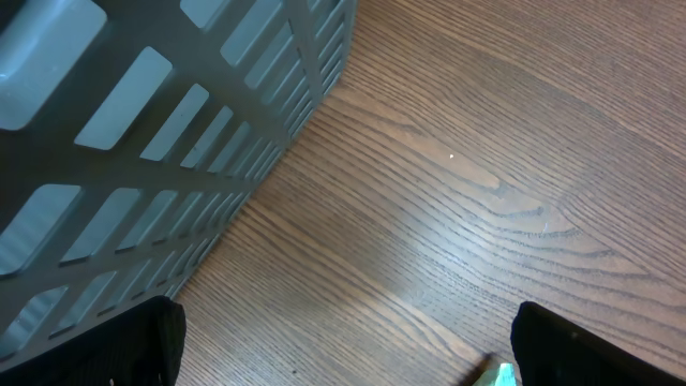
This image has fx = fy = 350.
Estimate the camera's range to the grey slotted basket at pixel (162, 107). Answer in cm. 10.0
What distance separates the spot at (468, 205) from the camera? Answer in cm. 27.9
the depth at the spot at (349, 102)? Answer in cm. 28.9
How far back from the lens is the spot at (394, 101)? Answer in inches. 11.3
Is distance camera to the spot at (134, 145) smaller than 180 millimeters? yes
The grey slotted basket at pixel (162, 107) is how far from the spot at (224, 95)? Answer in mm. 32
